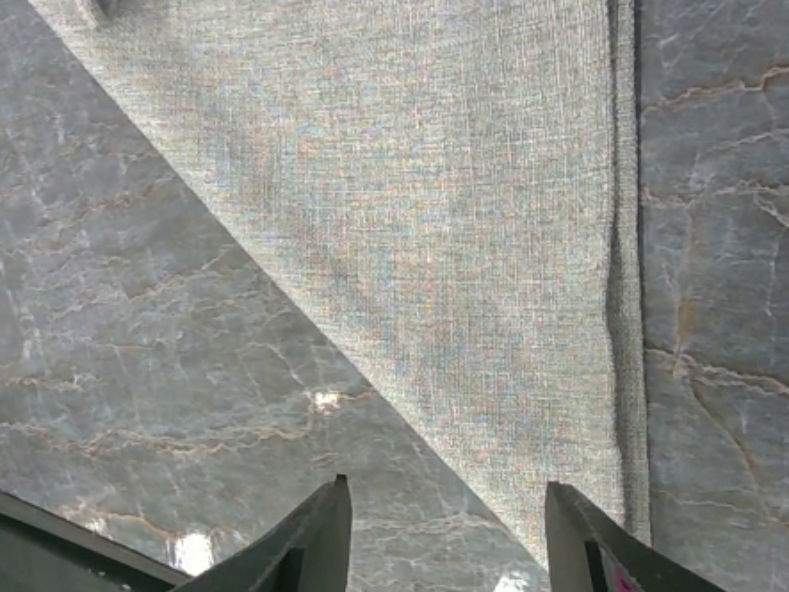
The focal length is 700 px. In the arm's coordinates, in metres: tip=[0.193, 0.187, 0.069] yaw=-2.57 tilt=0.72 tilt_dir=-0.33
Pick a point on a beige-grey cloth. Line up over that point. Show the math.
Beige-grey cloth: at (401, 136)
Spot straight below the gripper: (544, 417)
Offset right in the picture ≈ -0.043 m
Offset up in the picture ≈ 0.075 m
Picture right, in the arm's axes = (cos(yaw), sin(yaw)) = (cos(-2.57), sin(-2.57)) = (-0.841, -0.541)
Picture up, in the arm's axes = (-sin(yaw), cos(yaw)) = (0.541, -0.841)
Move = offset right × picture right + offset up × picture up = -0.043 × (-0.841, -0.541) + 0.075 × (0.541, -0.841) = (0.077, -0.040) m
Target = tip + move = (0.193, 0.187) + (0.077, -0.040) = (0.270, 0.147) m
Distance to move = √(0.077² + (-0.040)²) = 0.087 m
Lined up to begin with (within 0.02 m)? 0.087 ≥ 0.02, so no
